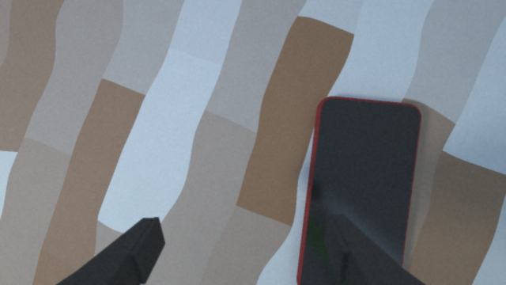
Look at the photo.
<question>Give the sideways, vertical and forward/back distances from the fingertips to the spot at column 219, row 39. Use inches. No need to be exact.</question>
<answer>left: 1 inch, up: 3 inches and forward: 4 inches</answer>
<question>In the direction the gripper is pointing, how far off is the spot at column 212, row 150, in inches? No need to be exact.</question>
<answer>3 inches</answer>
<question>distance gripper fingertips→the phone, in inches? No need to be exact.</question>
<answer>4 inches</answer>
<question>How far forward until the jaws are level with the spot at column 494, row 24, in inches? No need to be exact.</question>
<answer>4 inches</answer>
